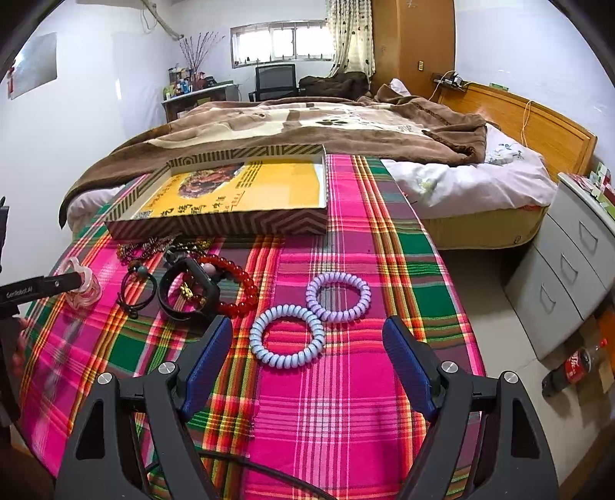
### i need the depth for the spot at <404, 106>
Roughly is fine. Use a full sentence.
The camera is separated from the spot at <404, 106> by 1.19 m.

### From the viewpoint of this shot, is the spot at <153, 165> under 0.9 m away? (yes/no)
Yes

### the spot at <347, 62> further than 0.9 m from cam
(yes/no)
Yes

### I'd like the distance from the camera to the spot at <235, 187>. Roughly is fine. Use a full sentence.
The distance between the camera and the spot at <235, 187> comes out to 0.35 m.

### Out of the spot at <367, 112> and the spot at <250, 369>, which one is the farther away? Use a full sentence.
Of the spot at <367, 112> and the spot at <250, 369>, the more distant from the viewpoint is the spot at <367, 112>.

